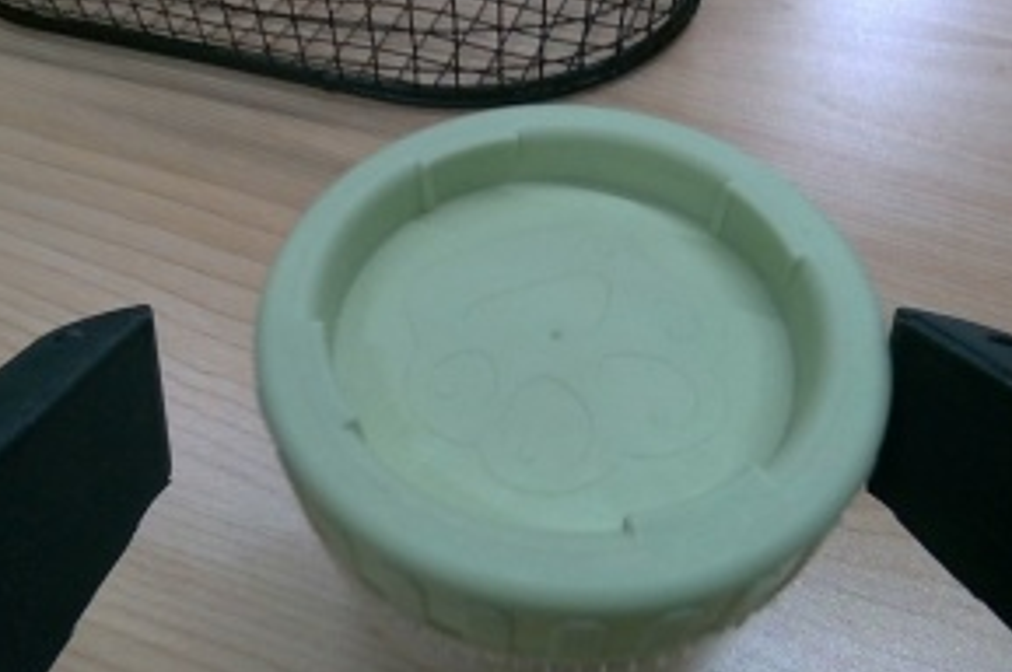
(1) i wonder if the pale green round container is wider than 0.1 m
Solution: No
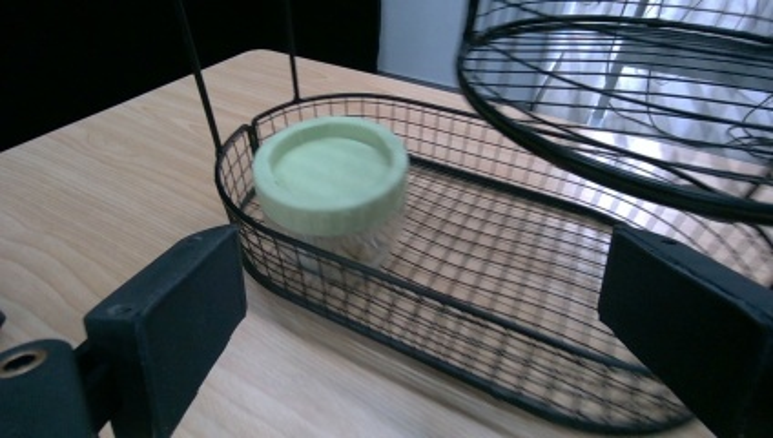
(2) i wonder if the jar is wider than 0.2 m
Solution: No
